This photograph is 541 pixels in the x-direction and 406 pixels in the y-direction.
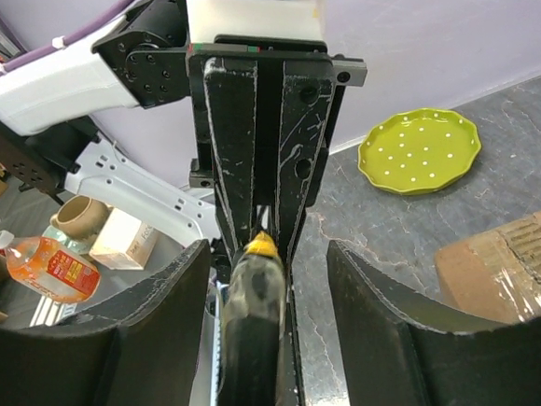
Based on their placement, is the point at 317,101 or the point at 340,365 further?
the point at 340,365

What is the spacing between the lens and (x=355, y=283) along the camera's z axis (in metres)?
0.099

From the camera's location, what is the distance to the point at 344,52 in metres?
0.650

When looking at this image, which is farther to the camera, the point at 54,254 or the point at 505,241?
the point at 54,254

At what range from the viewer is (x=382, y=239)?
554 millimetres

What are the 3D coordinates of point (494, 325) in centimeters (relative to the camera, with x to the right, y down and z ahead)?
(4.1, 2.3, 6.7)

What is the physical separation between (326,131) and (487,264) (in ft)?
0.516

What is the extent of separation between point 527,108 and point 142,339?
709 millimetres

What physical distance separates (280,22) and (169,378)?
136 millimetres

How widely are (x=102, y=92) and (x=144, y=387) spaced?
273 mm

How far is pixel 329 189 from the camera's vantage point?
2.190 ft

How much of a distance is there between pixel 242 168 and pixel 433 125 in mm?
580

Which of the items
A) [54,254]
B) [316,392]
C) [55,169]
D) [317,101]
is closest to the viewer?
[317,101]

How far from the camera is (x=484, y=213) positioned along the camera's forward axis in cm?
51.0

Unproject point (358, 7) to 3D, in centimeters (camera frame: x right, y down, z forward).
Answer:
(14.6, -32.4, 59.5)

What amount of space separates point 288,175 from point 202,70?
0.189 feet

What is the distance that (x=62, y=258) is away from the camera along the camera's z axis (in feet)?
2.280

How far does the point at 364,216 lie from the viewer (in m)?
0.597

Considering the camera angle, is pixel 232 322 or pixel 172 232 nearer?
pixel 232 322

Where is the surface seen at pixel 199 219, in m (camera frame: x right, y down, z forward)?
(-0.093, 0.022, 0.475)

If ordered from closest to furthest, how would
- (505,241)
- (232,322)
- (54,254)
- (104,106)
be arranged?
(232,322)
(505,241)
(104,106)
(54,254)

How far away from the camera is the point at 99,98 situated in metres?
0.296

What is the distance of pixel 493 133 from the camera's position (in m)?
0.588
